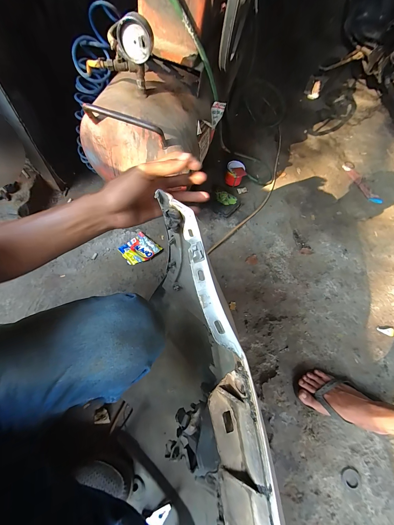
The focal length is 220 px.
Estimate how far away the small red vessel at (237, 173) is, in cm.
90.7
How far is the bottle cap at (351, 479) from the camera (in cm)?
53.5
